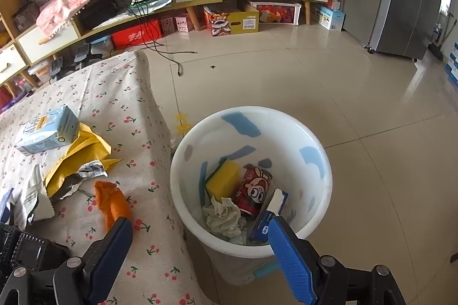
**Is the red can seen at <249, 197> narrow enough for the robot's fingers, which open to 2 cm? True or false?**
false

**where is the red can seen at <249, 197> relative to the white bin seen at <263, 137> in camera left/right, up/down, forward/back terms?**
left: 1.2 cm, down: 9.5 cm and forward: 3.8 cm

